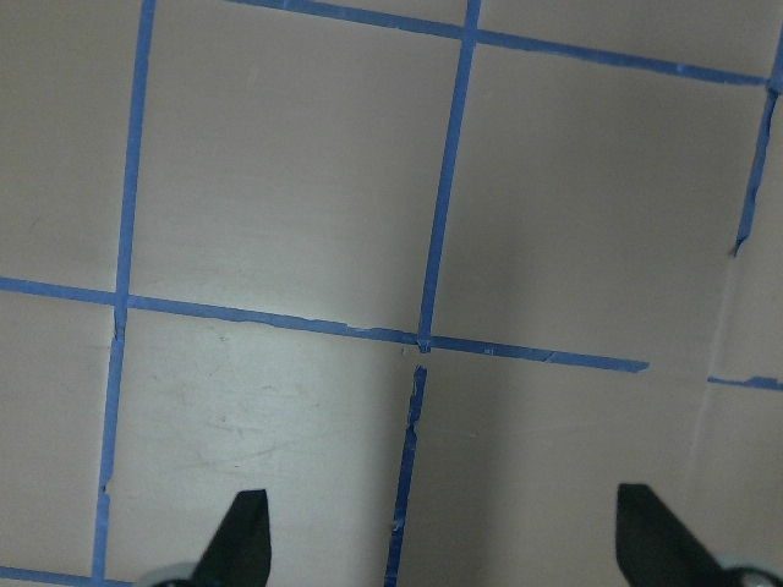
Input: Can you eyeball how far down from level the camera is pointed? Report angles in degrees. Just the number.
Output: 84
